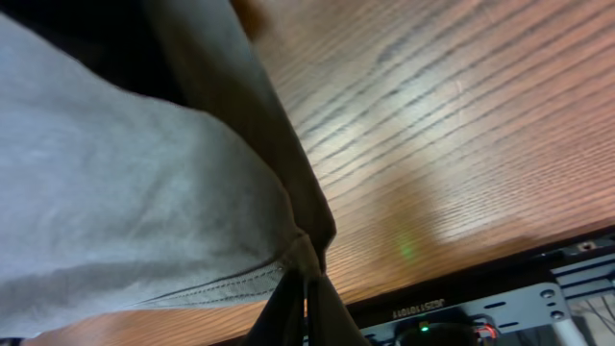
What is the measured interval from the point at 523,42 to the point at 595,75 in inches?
1.70

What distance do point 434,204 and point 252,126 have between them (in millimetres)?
135

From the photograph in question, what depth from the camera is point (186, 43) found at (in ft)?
0.45

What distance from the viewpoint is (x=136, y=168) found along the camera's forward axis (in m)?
0.18

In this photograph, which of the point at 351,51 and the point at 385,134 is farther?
the point at 385,134

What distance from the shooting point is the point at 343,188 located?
0.20 metres

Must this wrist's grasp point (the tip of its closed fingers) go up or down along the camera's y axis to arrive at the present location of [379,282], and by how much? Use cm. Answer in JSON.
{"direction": "down", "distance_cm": 6.3}

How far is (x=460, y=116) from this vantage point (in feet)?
0.55

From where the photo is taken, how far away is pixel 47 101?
0.16 meters

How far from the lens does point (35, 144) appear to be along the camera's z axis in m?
0.18

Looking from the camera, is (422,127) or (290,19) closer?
(290,19)

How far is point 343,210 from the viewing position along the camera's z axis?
21.6 centimetres

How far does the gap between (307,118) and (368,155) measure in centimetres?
4.3

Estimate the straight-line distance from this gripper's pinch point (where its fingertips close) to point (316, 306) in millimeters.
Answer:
27

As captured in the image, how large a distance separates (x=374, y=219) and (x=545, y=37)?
0.453 ft

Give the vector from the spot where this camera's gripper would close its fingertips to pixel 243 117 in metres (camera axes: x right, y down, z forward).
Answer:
(-0.029, -0.061, 0.055)

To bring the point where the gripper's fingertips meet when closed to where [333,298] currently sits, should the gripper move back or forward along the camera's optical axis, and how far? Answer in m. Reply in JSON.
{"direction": "back", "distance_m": 0.023}

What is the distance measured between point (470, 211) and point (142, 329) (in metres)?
0.37

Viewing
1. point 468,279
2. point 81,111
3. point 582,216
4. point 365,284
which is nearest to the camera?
point 81,111

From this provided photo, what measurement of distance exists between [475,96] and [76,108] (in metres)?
0.20

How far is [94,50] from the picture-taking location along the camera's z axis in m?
0.15

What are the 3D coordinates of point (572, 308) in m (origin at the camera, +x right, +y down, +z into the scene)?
(0.211, 0.108, 0.244)

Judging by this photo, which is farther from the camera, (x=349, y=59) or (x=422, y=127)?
(x=422, y=127)

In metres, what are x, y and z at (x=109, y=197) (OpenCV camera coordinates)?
(-0.122, 0.016, 0.193)

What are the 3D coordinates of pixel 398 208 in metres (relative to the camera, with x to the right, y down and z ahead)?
(0.064, 0.025, 0.213)

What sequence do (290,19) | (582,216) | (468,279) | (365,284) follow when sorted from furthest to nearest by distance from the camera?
(365,284)
(468,279)
(582,216)
(290,19)

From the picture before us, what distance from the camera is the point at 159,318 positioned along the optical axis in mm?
336
